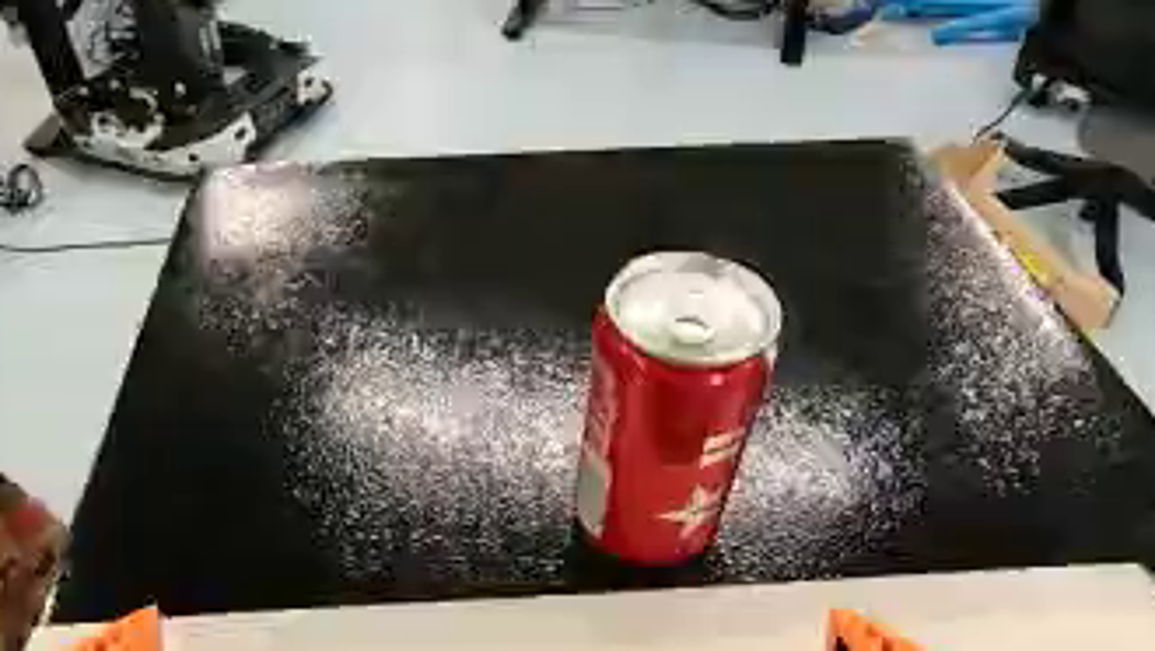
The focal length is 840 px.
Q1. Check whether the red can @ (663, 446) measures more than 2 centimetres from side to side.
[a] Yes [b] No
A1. [a] Yes

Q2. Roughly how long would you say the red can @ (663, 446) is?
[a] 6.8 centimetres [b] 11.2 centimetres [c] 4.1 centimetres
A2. [b] 11.2 centimetres

